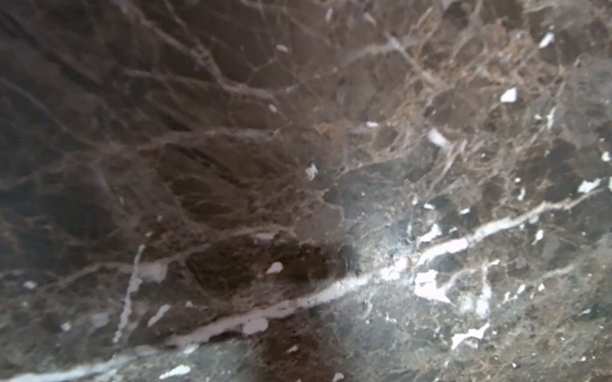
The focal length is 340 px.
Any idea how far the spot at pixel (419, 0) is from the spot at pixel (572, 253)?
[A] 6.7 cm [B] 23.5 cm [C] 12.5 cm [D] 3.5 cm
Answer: [C]
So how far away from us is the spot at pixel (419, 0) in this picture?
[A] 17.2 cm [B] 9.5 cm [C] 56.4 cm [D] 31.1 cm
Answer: [B]
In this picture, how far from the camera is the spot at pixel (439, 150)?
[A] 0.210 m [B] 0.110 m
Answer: [B]
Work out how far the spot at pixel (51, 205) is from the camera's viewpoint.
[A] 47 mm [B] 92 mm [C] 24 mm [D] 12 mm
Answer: [B]
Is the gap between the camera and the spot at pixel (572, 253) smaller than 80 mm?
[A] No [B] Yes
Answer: [A]
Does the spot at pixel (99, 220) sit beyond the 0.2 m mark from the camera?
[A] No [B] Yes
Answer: [A]
